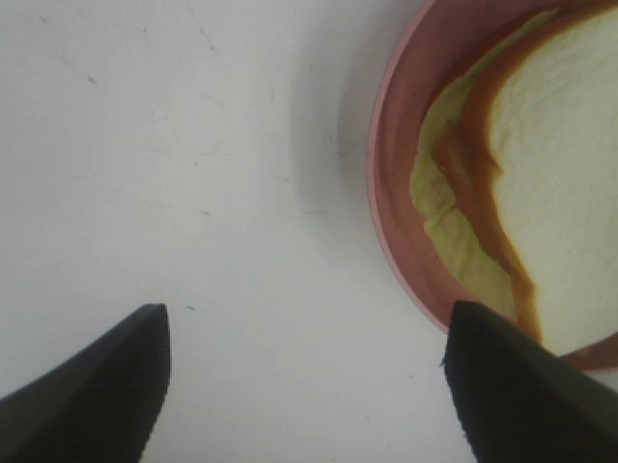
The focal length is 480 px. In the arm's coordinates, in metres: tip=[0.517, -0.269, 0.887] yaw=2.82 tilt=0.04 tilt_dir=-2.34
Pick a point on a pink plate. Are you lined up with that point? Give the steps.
Pink plate: pixel (445, 29)
Where the gripper would land: (299, 189)
Gap right in the picture ≈ 0.065 m
Gap up in the picture ≈ 0.077 m
Picture right, in the arm's axes = (cos(yaw), sin(yaw)) = (cos(2.82), sin(2.82)) = (-0.949, 0.316)
Picture up, in the arm's axes = (-sin(yaw), cos(yaw)) = (-0.316, -0.949)
Move = gap right × picture right + gap up × picture up = 0.065 × (-0.949, 0.316) + 0.077 × (-0.316, -0.949) = (-0.086, -0.053) m
Target = tip + move = (0.517, -0.269) + (-0.086, -0.053) = (0.431, -0.322) m
Length of the move = √((-0.086)² + (-0.053)²) = 0.101 m
Lined up (within 0.02 m)? 0.101 ≥ 0.02, so no
